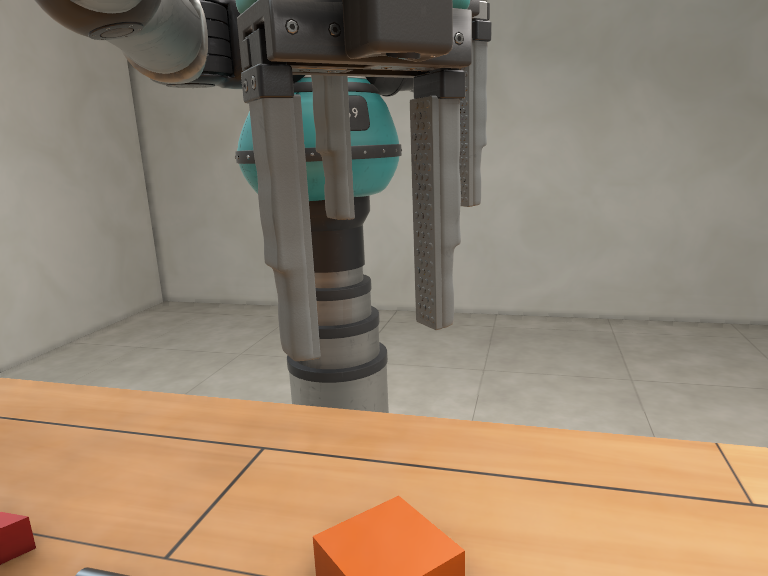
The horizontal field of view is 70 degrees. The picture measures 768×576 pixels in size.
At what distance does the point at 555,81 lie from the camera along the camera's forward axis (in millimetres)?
2779

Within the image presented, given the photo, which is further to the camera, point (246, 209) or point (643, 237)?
point (246, 209)

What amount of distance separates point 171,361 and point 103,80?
175.6 centimetres

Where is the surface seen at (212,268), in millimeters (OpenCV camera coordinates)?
(-1132, -129, 3595)

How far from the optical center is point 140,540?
0.33 m

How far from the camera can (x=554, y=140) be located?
2.85 metres

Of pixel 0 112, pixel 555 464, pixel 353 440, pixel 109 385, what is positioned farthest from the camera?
pixel 0 112

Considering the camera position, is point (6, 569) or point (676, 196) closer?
point (6, 569)

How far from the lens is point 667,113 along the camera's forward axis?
268.4 cm

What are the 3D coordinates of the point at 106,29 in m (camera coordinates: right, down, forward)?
(-0.190, -0.177, 0.373)

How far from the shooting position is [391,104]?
119.01 inches

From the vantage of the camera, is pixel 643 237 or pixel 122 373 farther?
pixel 643 237

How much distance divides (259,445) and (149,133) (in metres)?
3.52

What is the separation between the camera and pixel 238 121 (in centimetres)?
328.6

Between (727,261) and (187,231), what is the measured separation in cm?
315.2

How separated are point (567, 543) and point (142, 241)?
3.65m

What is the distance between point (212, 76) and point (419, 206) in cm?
50.4

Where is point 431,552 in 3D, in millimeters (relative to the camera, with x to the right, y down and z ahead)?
(23, 129, 266)

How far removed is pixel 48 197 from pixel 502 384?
2.47m

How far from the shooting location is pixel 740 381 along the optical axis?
2.19 metres

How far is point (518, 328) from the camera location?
9.576 ft

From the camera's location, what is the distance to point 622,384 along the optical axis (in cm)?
220.8

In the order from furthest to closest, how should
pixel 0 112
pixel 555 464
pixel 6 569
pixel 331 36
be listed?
1. pixel 0 112
2. pixel 555 464
3. pixel 6 569
4. pixel 331 36
